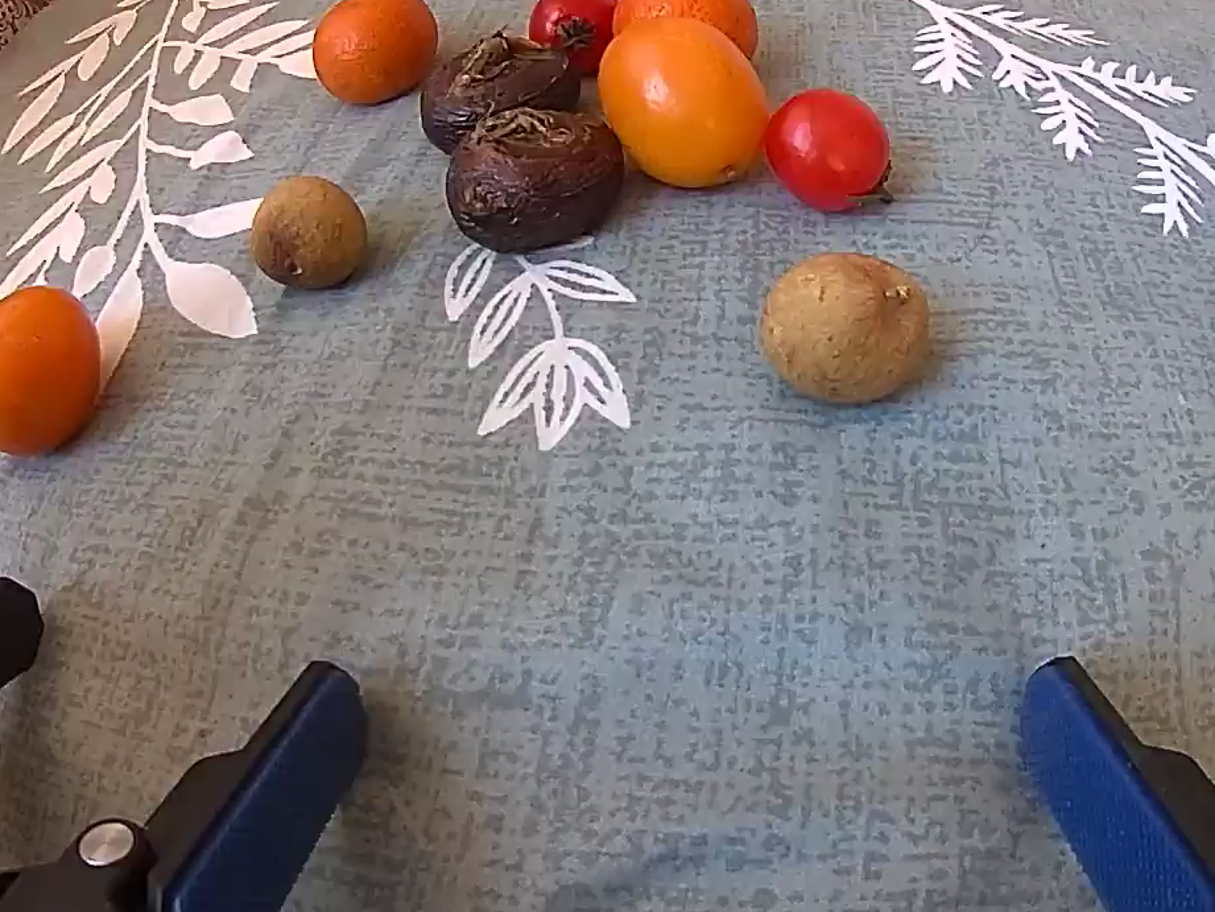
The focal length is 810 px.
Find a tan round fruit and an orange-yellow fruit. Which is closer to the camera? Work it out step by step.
Tan round fruit: at (842, 326), depth: about 12.6 cm
Orange-yellow fruit: at (373, 46), depth: about 20.0 cm
Compare the depths: 12.6 < 20.0
Closer to the camera: tan round fruit
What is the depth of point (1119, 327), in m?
0.148
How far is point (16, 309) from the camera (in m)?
0.133
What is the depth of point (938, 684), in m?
0.109
